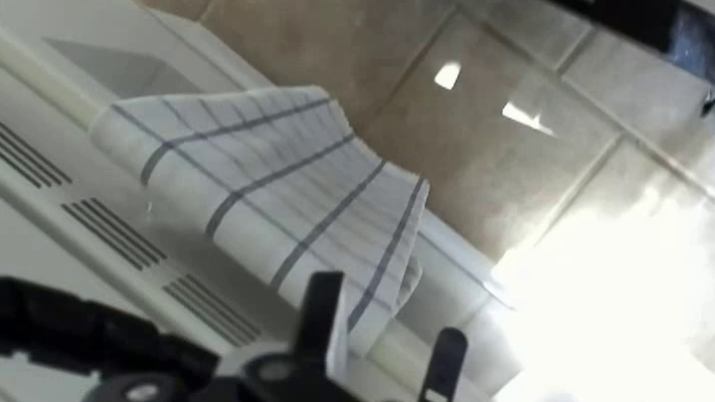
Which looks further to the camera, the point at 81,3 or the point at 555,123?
the point at 555,123

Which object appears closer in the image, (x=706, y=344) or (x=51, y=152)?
(x=51, y=152)

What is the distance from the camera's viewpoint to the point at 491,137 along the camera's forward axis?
2.827 ft

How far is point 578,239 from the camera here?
856 millimetres

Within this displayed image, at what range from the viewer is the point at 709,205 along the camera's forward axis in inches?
32.97

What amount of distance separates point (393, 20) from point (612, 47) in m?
0.257

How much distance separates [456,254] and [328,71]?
0.886 ft

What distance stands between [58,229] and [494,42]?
24.81 inches

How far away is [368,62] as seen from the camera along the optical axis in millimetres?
880

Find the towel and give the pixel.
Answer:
(278, 187)

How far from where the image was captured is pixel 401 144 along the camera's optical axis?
878mm

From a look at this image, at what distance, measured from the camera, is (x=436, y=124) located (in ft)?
2.856

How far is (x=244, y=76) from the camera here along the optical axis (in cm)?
84.8

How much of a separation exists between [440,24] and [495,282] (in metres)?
0.309

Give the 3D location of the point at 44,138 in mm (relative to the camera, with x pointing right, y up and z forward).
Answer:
(-161, 32, 390)

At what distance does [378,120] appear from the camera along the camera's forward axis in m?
0.881

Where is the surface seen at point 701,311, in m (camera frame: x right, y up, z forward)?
(0.415, -0.133, 0.851)

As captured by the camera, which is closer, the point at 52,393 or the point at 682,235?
the point at 52,393
